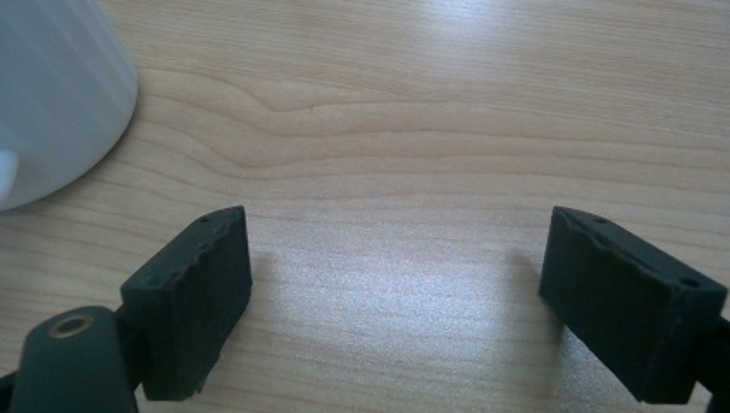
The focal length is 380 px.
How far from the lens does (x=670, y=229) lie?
113 millimetres

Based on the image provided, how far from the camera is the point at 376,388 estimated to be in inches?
3.65

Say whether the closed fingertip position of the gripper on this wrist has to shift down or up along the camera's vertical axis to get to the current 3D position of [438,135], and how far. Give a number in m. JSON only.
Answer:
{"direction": "up", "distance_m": 0.031}

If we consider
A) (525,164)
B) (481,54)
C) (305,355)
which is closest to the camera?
(305,355)

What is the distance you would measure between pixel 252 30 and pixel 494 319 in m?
0.143

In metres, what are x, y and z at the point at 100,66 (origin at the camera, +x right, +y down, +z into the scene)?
(-0.078, -0.041, 0.110)

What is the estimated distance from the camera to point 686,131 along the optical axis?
130 millimetres

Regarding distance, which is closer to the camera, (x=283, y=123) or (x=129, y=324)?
(x=129, y=324)

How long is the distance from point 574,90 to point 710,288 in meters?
0.102

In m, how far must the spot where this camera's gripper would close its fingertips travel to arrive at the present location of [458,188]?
0.025

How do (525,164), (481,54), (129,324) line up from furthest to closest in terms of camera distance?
(481,54) > (525,164) > (129,324)

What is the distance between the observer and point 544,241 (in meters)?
0.111

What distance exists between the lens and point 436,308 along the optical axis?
0.102 m

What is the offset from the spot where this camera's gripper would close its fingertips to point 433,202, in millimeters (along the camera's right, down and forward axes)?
(13, -8, 4)

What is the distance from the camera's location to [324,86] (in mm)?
139

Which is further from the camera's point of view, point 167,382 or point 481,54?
point 481,54

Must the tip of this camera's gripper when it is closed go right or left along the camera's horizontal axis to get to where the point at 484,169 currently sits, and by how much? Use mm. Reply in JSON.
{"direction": "right", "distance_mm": 31}

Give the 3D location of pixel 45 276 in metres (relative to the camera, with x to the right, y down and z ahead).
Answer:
(-0.091, 0.020, 0.106)

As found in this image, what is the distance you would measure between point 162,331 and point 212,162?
0.074 metres

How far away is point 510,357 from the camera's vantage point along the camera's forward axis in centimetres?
9.6

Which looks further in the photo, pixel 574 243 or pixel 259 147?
pixel 259 147

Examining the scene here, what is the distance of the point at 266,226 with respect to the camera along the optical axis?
0.113 m

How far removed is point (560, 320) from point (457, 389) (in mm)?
34

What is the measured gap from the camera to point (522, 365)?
9.5 cm

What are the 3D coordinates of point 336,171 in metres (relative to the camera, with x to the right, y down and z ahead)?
(-0.009, -0.011, 0.122)

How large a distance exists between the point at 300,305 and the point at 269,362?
0.63 inches
